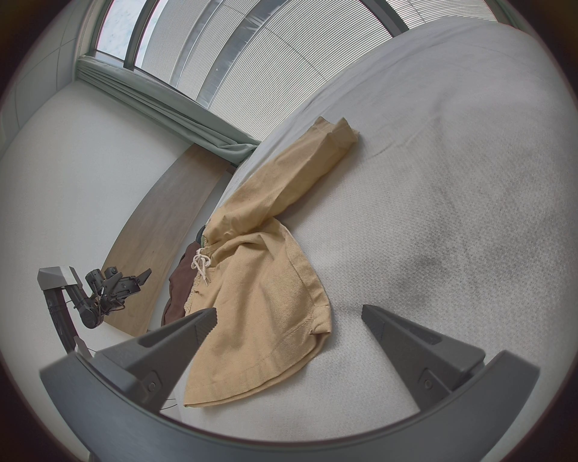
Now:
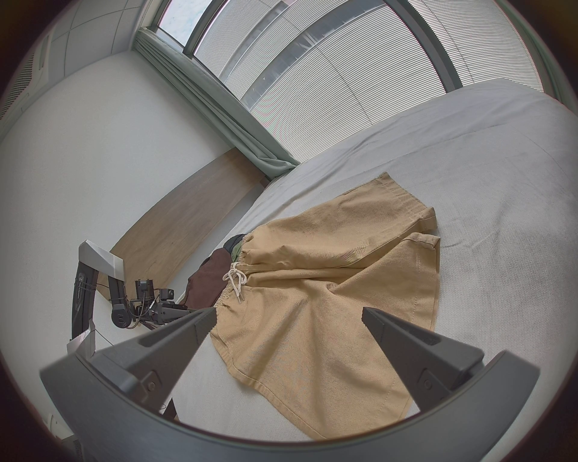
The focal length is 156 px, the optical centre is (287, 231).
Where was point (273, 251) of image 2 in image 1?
[218, 223]
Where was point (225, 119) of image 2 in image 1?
[177, 118]
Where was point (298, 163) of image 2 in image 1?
[259, 142]
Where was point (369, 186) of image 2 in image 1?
[305, 135]
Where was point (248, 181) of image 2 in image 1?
[214, 173]
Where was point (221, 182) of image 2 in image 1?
[187, 180]
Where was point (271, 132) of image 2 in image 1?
[226, 118]
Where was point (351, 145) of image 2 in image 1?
[301, 109]
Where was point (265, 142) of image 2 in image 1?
[222, 129]
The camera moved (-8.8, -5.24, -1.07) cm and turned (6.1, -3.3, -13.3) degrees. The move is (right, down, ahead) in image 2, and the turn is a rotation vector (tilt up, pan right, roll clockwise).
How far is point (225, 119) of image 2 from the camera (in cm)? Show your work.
Match in image 1: (177, 118)
Lens distortion: too large to triangulate
Estimated depth: about 103.1 cm
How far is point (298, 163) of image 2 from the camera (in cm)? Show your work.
Match in image 1: (259, 142)
Lens distortion: too large to triangulate
Estimated depth: about 123.3 cm
